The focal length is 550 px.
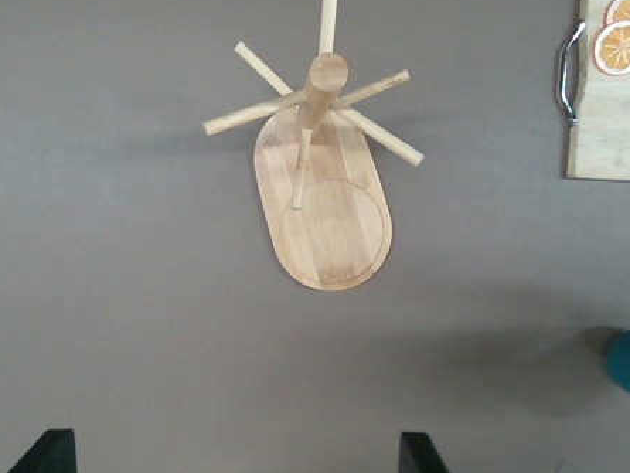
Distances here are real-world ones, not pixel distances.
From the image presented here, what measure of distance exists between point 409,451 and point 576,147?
59.7 centimetres

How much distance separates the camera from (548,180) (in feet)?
2.18

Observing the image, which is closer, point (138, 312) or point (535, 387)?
point (138, 312)

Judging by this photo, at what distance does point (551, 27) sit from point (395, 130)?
21.2cm

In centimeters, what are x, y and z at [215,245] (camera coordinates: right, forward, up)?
(-11.6, 63.3, -1.1)

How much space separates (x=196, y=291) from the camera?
2.080 feet

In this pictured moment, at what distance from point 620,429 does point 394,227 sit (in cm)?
37.6

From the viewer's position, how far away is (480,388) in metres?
0.67

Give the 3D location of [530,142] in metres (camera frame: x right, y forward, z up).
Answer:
(0.248, 0.660, 0.109)

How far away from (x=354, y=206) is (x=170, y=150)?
220mm

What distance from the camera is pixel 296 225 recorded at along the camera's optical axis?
630mm

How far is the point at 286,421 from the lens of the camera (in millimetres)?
652

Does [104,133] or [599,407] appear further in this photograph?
[599,407]

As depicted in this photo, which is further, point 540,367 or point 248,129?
point 540,367

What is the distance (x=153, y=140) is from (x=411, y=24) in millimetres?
322

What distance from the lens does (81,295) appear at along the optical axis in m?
0.62

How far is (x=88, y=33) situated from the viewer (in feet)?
1.99

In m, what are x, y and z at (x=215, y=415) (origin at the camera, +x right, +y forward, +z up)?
(-0.119, 0.645, -0.215)

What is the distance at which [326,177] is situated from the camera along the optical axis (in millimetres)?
630

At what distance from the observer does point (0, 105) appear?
60.3 cm

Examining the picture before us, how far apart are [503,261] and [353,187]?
0.20m
